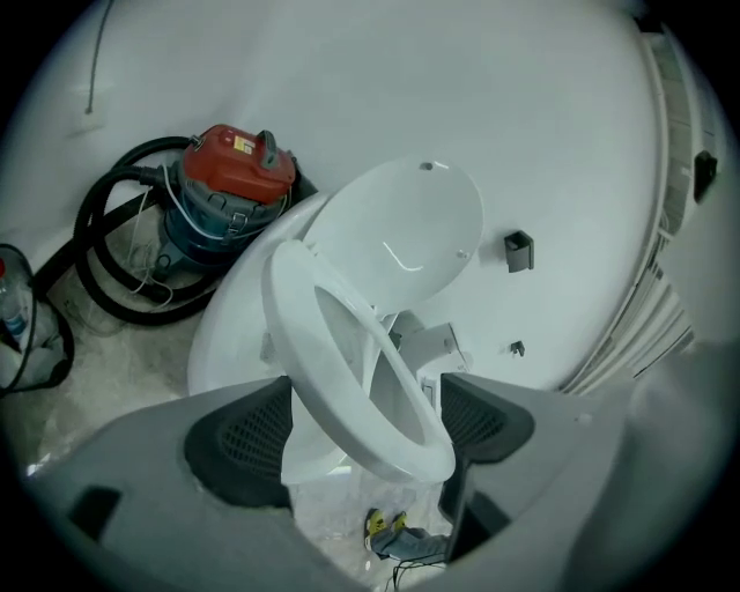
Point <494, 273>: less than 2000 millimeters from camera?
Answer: Yes
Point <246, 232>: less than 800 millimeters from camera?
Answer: Yes
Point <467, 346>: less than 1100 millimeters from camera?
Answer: Yes
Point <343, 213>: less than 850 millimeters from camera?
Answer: Yes
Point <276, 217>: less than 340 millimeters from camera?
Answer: No
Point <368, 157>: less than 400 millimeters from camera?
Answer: No
